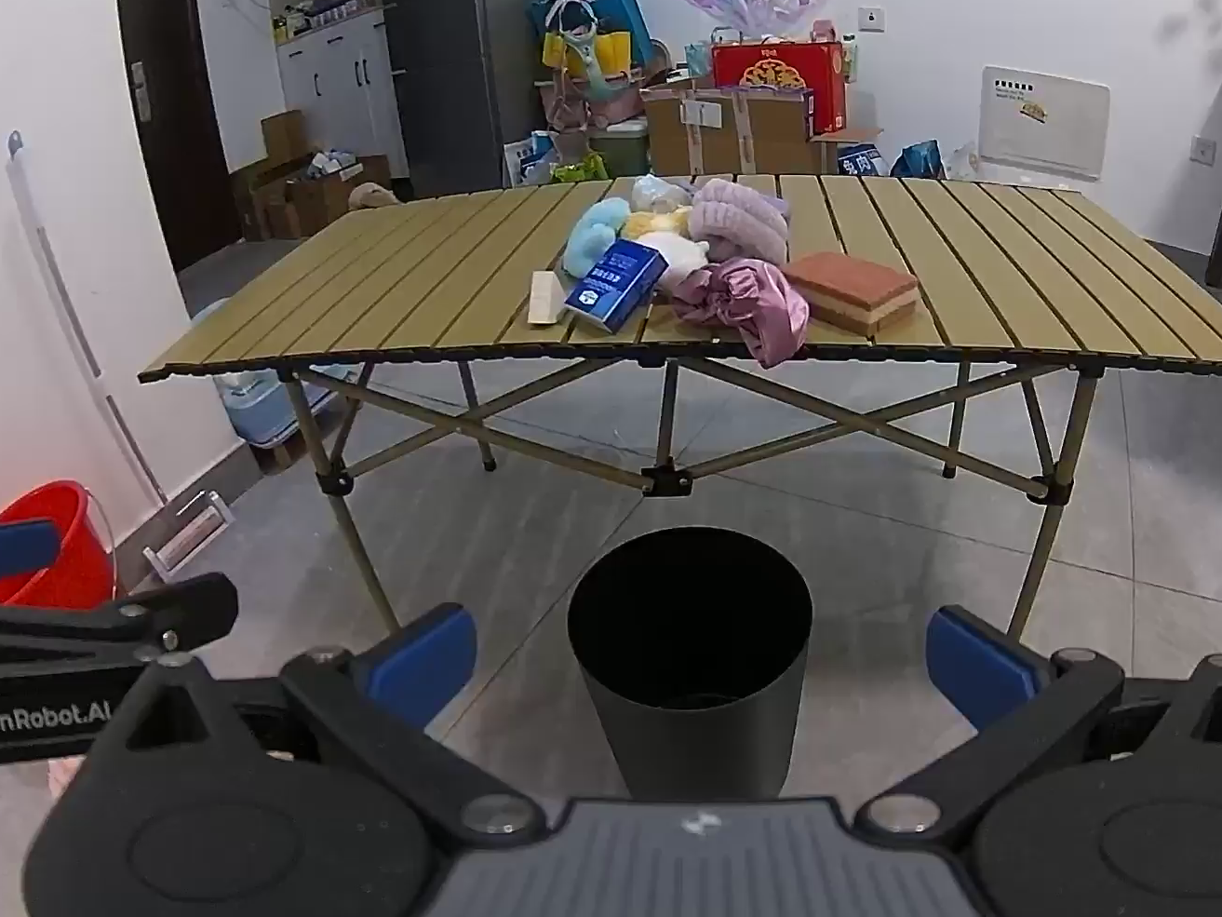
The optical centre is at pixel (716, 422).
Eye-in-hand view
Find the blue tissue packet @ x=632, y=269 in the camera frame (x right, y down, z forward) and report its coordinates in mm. (-57, -142, 537)
